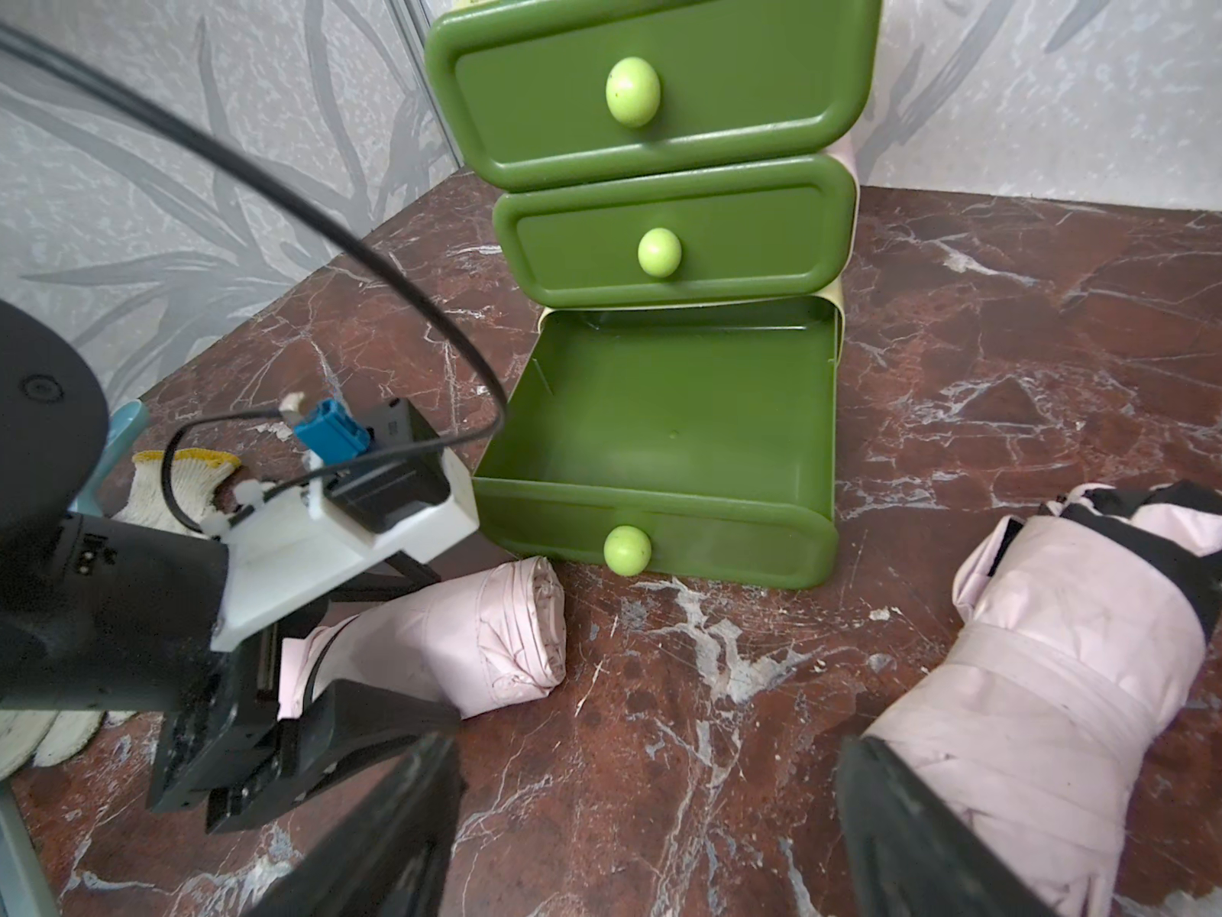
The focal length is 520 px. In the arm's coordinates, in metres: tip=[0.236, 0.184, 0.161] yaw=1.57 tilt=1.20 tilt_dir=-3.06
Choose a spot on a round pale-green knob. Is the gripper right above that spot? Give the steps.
Round pale-green knob: pixel (630, 78)
Spot straight below the gripper: (729, 864)
Error right in the picture ≈ 0.000 m
Error up in the picture ≈ 0.233 m
Picture right, in the arm's axes = (cos(yaw), sin(yaw)) = (cos(1.57), sin(1.57)) = (0.001, 1.000)
Picture up, in the arm's axes = (-sin(yaw), cos(yaw)) = (-1.000, 0.001)
Move = error right * picture right + error up * picture up = 0.000 * (0.001, 1.000) + 0.233 * (-1.000, 0.001) = (-0.233, 0.000) m
New position = tip + move = (0.236, 0.184) + (-0.233, 0.000) = (0.003, 0.184) m
Length of the move = sqrt((-0.233)^2 + 0.000^2) = 0.233 m
Lined up (within 0.02 m)? 0.233 >= 0.02, so no
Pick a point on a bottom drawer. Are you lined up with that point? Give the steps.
Bottom drawer: pixel (671, 425)
Spot straight below the gripper: (729, 864)
Error right in the picture ≈ -0.015 m
Error up in the picture ≈ 0.221 m
Picture right, in the arm's axes = (cos(yaw), sin(yaw)) = (cos(1.57), sin(1.57)) = (0.001, 1.000)
Picture up, in the arm's axes = (-sin(yaw), cos(yaw)) = (-1.000, 0.001)
Move = error right * picture right + error up * picture up = -0.015 * (0.001, 1.000) + 0.221 * (-1.000, 0.001) = (-0.221, -0.015) m
New position = tip + move = (0.236, 0.184) + (-0.221, -0.015) = (0.015, 0.169) m
Length of the move = sqrt((-0.221)^2 + (-0.015)^2) = 0.222 m
Lined up (within 0.02 m)? 0.222 >= 0.02, so no
